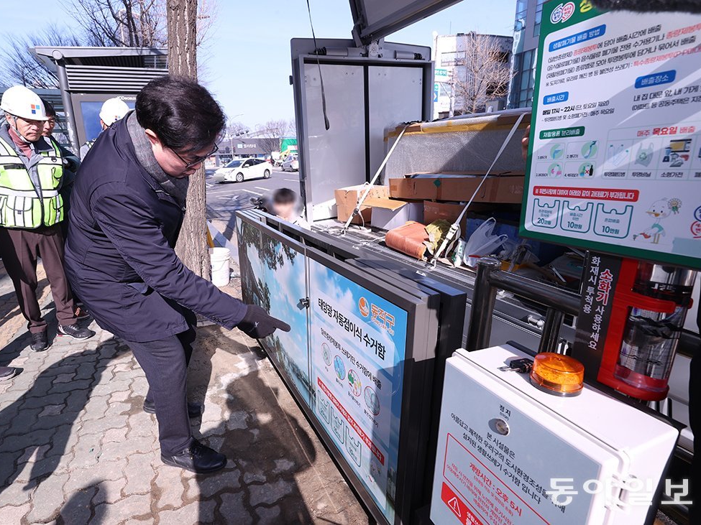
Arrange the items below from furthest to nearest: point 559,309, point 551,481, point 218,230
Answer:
point 218,230
point 559,309
point 551,481

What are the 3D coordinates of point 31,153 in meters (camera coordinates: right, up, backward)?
(-2.74, 0.94, -3.41)

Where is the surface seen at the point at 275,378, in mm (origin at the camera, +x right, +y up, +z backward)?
(-607, -931, -3188)

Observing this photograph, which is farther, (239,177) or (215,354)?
(239,177)

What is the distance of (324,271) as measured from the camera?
6.32ft

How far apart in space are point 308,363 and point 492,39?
2717 cm

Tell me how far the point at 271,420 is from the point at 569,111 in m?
2.49

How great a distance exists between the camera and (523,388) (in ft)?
3.28

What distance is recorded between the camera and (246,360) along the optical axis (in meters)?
3.49

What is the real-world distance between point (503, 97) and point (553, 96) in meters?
25.0

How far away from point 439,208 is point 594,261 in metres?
2.63

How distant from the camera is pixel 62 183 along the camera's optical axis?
366 centimetres

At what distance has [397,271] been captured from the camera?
1613mm

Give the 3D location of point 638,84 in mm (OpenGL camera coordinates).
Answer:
(591, 367, -814)

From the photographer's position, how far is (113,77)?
6.10m

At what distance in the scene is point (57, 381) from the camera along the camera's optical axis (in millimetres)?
3158

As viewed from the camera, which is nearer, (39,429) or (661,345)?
(661,345)

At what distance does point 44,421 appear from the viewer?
8.82 feet

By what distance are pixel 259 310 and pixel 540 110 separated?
5.14 feet

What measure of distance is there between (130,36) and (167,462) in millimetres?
14375

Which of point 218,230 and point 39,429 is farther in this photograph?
point 218,230

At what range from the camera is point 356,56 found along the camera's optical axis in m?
4.45

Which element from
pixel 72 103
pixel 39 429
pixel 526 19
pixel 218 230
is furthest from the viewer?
pixel 526 19
